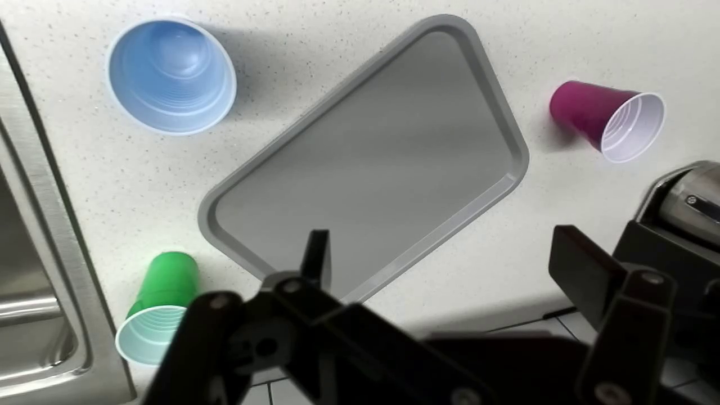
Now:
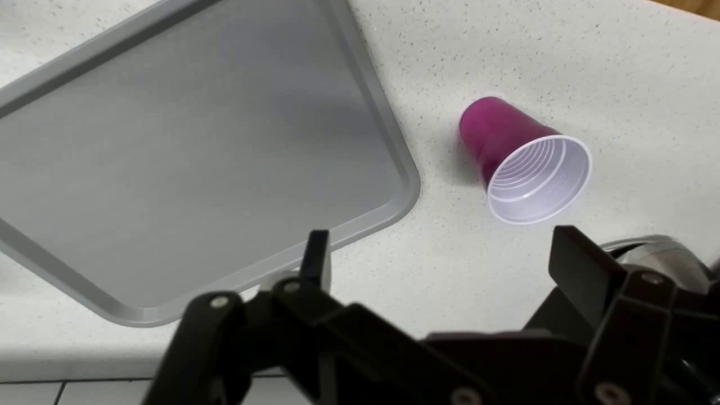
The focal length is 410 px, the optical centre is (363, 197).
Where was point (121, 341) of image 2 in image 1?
hidden
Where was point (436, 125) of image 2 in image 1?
[533, 110]
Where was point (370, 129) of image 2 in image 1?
[490, 123]
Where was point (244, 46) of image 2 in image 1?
[410, 83]
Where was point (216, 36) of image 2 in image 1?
[394, 80]
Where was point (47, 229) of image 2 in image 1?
[273, 249]
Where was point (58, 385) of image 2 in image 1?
[266, 387]
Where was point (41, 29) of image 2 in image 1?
[287, 101]
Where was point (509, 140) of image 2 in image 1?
[608, 104]
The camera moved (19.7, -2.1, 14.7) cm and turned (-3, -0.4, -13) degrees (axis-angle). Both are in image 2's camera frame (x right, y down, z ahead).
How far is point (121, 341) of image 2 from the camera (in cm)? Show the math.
In image 1: hidden, so can't triangulate
Depth by eye ≈ 55.0 cm
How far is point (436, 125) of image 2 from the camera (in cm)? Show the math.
In image 1: (533, 110)
Lens distortion: small
Corrected for the turn = (533, 110) rotated by (3, 0.4, 13) degrees = (556, 129)
Disparity in x = 556 − 436 = 120 px
Pixels from centre = 556 − 363 = 193 px
Depth = (focal length × move right − pixels from centre × move ahead) / disparity = (410 × 19.7 − 193 × 14.7) / 120 = (8077 − 2837.1) / 120 = 5239.9 / 120 = 43.7 cm
